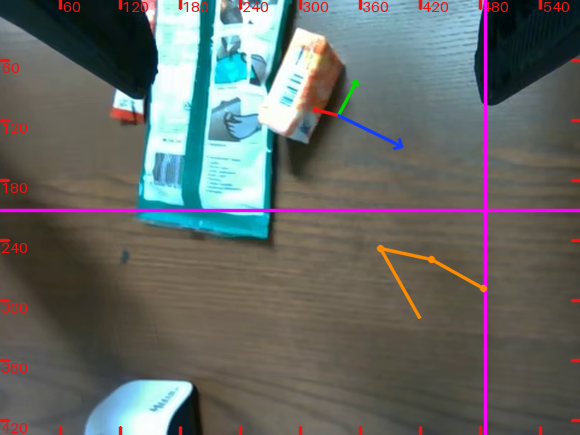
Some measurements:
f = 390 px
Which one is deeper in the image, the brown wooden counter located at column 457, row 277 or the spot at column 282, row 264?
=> The spot at column 282, row 264.
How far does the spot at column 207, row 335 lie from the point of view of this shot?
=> 15.1 inches.
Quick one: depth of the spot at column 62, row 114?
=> 16.8 inches.
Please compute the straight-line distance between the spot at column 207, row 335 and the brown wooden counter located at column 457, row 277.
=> 9.3 inches.
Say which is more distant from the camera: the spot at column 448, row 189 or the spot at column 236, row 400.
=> The spot at column 236, row 400.
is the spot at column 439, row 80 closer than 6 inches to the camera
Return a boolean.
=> False
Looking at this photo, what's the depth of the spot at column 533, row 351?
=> 11.1 inches.
